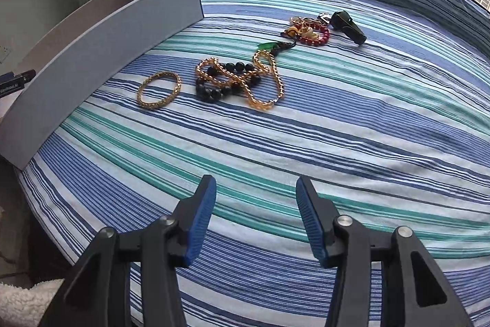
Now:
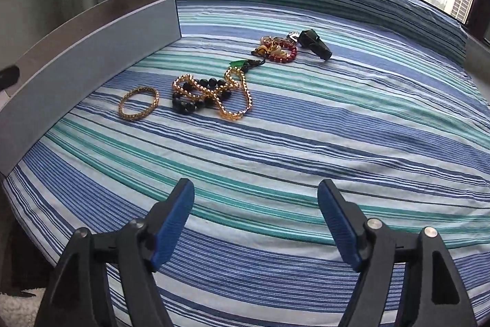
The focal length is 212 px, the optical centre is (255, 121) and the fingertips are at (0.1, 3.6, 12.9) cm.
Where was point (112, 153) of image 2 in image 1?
[131, 146]
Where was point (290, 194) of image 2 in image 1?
[324, 195]
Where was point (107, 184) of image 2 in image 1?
[125, 180]
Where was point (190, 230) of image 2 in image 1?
[215, 233]
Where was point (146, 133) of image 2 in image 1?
[168, 123]
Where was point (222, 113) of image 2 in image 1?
[251, 102]
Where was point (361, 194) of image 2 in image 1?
[395, 196]
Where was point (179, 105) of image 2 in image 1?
[204, 92]
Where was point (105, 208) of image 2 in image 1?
[124, 206]
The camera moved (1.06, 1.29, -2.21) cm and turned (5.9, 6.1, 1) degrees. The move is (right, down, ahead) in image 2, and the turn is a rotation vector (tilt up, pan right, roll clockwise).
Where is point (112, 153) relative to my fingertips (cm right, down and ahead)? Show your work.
Match in image 1: (131, 146)
Lens distortion: too large to triangulate
Depth by eye ≈ 21.9 cm
Right of the camera ≈ -17.8 cm
Down from the camera ≈ 4.0 cm
From the fingertips = (right, down, depth) - fingertips = (-17.8, 4.0, 21.9) - (0.1, 3.6, 12.9) = (-17.9, 0.4, 9.0) cm
Would the fingertips close on that exact spot? no
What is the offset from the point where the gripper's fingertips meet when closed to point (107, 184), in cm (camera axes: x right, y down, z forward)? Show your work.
Match in image 1: (125, 180)
Lens distortion: too large to triangulate
Depth by eye ≈ 19.1 cm
Right of the camera ≈ -16.9 cm
Down from the camera ≈ 7.2 cm
From the fingertips = (right, down, depth) - fingertips = (-16.9, 7.2, 19.1) - (0.1, 3.6, 12.9) = (-17.0, 3.6, 6.2) cm
Would the fingertips close on that exact spot? no
